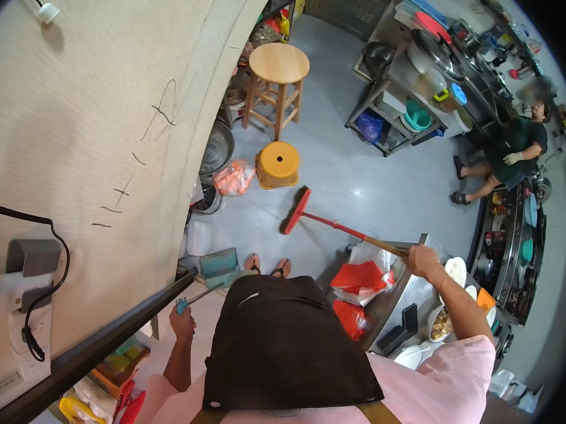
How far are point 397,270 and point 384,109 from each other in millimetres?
940

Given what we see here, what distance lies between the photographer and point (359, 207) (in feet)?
5.028

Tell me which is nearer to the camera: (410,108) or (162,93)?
(162,93)

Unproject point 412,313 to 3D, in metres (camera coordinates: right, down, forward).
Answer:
(0.548, 0.404, 0.706)

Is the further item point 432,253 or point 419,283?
point 419,283

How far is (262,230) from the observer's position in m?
1.426

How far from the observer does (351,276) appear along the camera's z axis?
38.32 inches

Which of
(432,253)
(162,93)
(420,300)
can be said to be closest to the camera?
(162,93)

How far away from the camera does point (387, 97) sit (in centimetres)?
107.3

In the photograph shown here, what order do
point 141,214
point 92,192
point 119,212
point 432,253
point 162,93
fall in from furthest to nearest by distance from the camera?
1. point 432,253
2. point 141,214
3. point 119,212
4. point 162,93
5. point 92,192

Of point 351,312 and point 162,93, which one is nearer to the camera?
point 162,93

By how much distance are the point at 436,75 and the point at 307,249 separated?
139.0cm

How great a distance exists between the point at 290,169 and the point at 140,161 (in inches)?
42.27

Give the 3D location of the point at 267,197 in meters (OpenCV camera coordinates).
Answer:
(-0.106, -0.101, 1.494)

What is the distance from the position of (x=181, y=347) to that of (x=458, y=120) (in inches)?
96.53

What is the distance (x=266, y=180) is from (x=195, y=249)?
23.75 inches

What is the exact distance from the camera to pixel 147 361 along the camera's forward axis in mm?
1181

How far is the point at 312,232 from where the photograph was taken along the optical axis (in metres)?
1.501

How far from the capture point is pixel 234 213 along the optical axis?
143.9 cm

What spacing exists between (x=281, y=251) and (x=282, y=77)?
104.9 cm

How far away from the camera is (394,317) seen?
0.700 m

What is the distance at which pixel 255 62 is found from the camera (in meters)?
0.808

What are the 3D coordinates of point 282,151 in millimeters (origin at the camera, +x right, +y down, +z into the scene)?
(1, -362, 1263)
